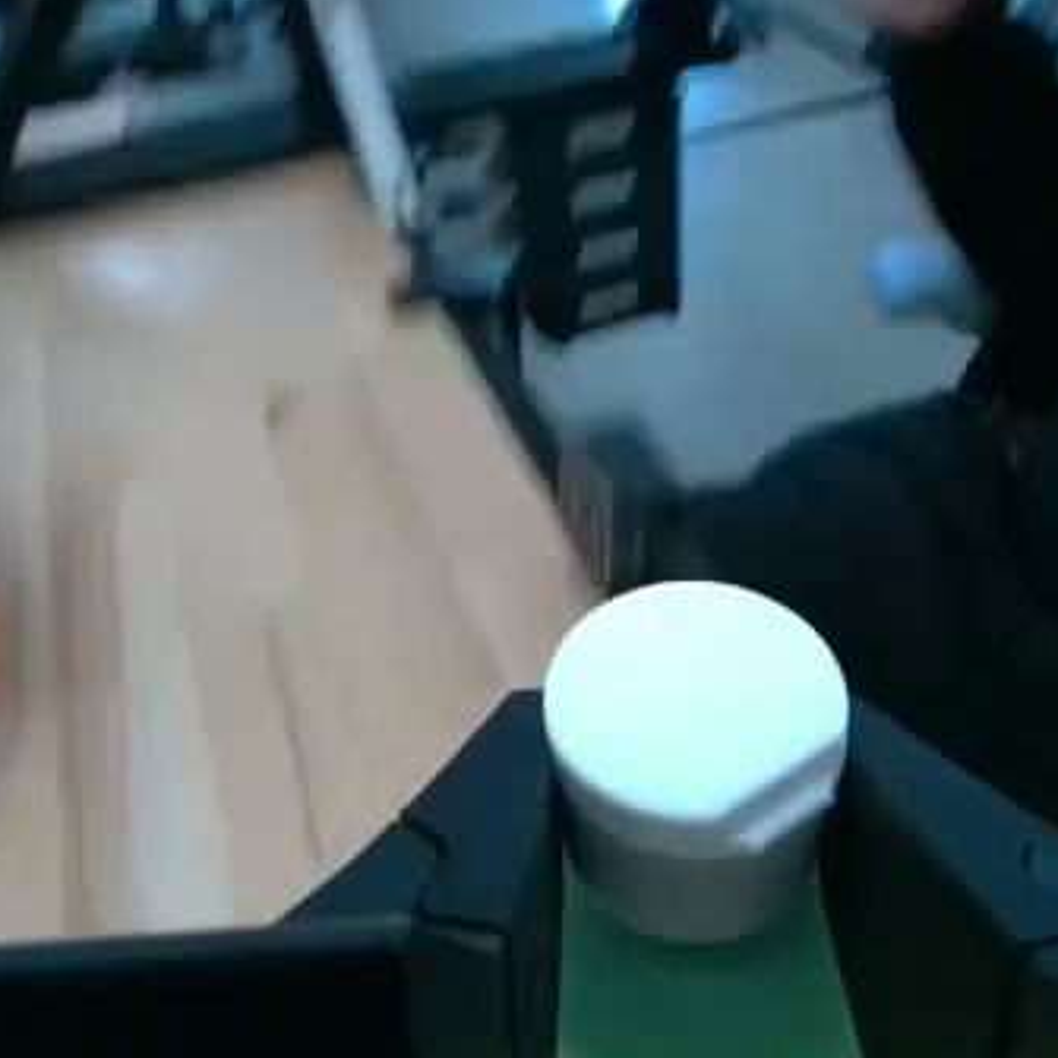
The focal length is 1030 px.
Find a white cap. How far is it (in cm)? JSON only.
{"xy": [696, 686], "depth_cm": 9.2}
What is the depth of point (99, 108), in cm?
61.6
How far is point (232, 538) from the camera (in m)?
0.401
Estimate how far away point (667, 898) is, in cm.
9.0
